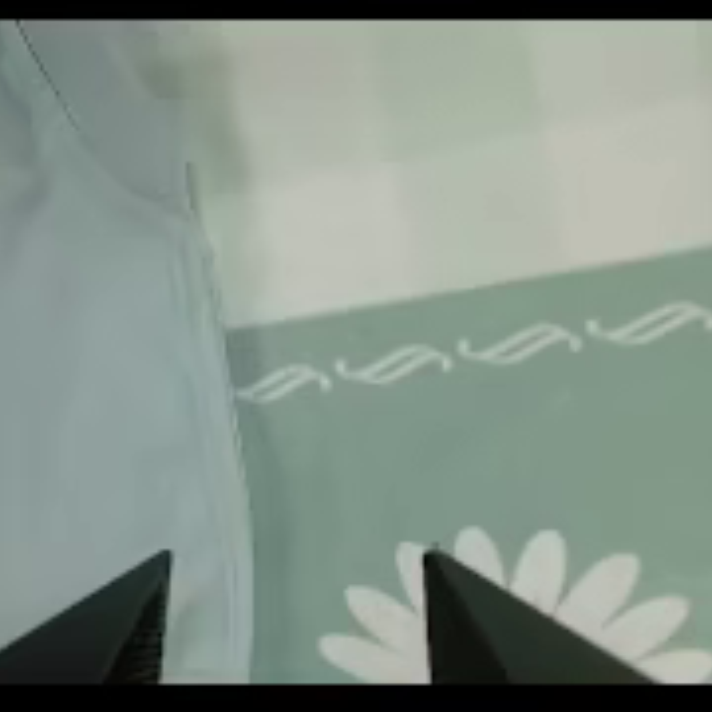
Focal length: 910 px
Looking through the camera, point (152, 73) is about 10.5 in away.
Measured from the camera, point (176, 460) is 11.2 in away.
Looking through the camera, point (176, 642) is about 11.6 in away.
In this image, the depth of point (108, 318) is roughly 10.9 in.
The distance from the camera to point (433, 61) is 10.1 in.
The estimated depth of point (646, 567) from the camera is 10.9 in.
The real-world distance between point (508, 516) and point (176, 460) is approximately 4.1 in.
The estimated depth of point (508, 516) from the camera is 10.9 in.
